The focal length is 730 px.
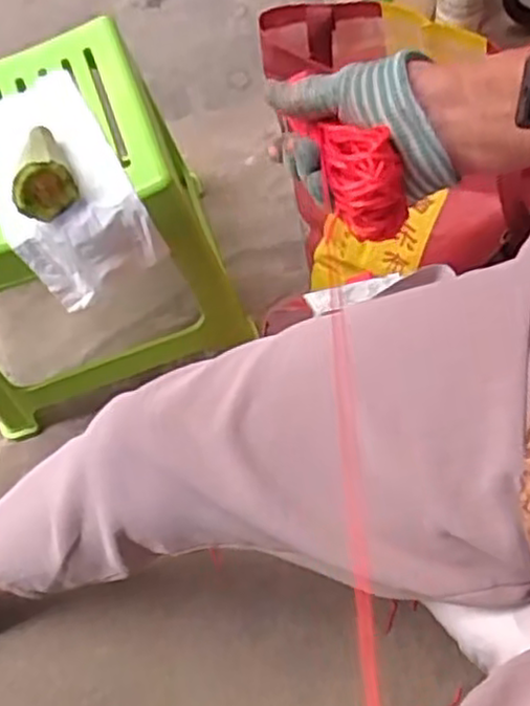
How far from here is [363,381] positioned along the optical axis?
415 mm

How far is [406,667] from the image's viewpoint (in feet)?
2.447

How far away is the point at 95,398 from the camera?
952 millimetres

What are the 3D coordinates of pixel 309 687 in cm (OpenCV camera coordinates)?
(4.9, 37.1, 76.4)

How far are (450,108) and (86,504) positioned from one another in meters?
0.370

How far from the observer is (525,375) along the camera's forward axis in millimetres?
384

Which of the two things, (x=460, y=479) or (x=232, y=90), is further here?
(x=232, y=90)

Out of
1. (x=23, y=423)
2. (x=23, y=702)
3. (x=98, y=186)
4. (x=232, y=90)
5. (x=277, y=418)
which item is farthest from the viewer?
(x=232, y=90)

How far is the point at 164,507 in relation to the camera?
499mm

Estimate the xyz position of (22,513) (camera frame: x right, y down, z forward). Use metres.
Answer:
(-0.202, 0.138, 0.624)

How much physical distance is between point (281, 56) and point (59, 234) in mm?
272

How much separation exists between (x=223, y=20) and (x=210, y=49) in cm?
5.9

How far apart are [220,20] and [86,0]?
9.18 inches

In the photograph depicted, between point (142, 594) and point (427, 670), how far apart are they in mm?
328

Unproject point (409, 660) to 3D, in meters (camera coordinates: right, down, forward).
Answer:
(0.157, 0.336, 0.749)

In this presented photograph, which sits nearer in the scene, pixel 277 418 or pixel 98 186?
pixel 277 418

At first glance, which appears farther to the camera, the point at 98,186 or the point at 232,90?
the point at 232,90

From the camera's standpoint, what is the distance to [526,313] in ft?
1.320

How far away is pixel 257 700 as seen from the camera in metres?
0.770

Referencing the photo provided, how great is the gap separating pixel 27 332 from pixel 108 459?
550mm

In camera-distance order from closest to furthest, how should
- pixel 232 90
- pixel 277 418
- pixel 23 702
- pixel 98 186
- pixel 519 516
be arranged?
pixel 519 516 → pixel 277 418 → pixel 98 186 → pixel 23 702 → pixel 232 90

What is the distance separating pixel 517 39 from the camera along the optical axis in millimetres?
1116

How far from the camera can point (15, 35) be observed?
49.99 inches
